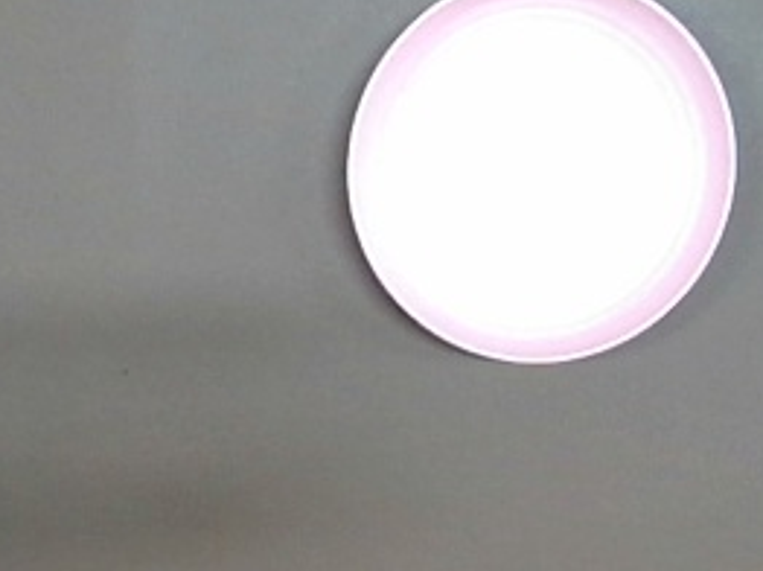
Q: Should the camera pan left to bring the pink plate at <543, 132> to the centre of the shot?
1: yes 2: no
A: 2: no
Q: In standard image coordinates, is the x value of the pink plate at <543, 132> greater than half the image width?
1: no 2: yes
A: 2: yes
